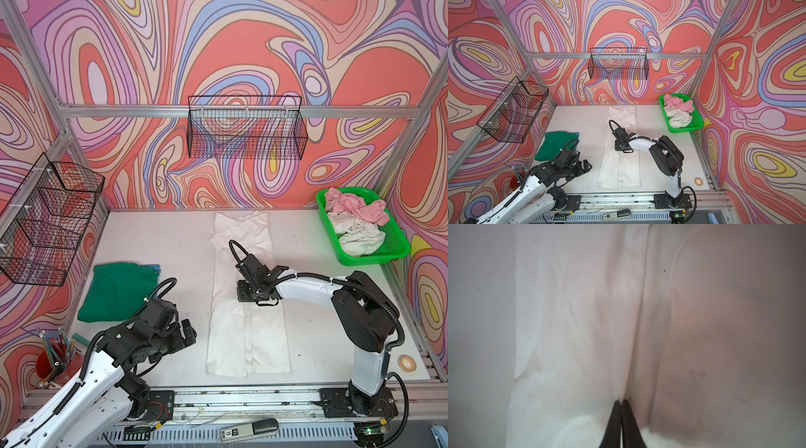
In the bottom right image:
the cloth at 573,321 offset left or right of the fingertips: left 3.5 cm
the cloth at 573,321 vertical offset from gripper line, tool frame: up 5.3 cm
the cloth at 573,321 forward separation from the gripper tips along the tool axis: 3.1 cm
